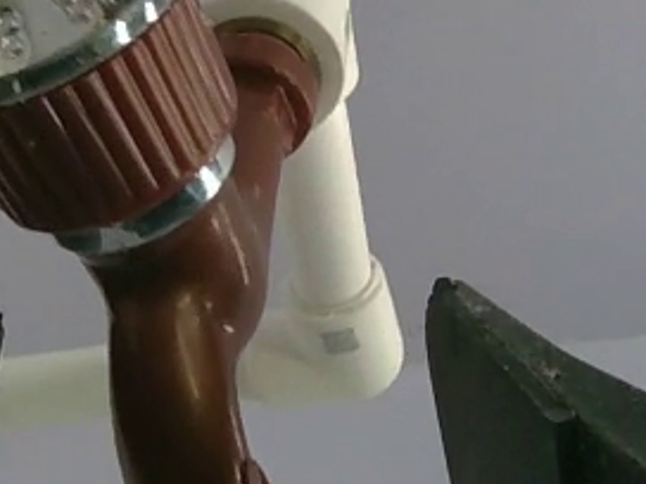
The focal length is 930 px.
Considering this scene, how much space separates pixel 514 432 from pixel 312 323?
0.594 feet

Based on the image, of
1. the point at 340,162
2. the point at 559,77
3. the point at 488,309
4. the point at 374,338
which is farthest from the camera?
the point at 559,77

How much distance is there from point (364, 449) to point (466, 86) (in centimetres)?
26.7

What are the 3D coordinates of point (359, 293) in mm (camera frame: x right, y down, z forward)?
(10, 15, 280)

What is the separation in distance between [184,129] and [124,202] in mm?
11

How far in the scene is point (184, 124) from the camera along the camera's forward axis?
11.2cm

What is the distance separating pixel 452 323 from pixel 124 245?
0.153 ft

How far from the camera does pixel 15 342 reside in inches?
28.93

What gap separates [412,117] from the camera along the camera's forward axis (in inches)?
25.11

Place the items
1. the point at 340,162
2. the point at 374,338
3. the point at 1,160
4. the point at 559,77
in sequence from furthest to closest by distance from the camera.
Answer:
the point at 559,77
the point at 374,338
the point at 340,162
the point at 1,160

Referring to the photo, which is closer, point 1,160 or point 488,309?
point 1,160

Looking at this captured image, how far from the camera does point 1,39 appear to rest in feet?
0.33

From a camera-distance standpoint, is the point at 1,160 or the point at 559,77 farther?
the point at 559,77

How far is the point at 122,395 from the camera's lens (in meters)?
0.12

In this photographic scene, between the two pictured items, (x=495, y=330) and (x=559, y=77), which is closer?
(x=495, y=330)

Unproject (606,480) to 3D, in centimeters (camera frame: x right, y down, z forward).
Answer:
(2.2, 1.9, 7.7)

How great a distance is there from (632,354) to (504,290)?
0.352 ft

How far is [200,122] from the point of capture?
11.4 centimetres

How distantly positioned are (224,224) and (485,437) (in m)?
0.04

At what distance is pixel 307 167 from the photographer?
24.1cm

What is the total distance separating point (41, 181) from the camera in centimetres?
10.8

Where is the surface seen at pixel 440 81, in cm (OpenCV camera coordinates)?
(7.8, -10.7, 62.4)

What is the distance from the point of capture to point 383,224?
68.3cm
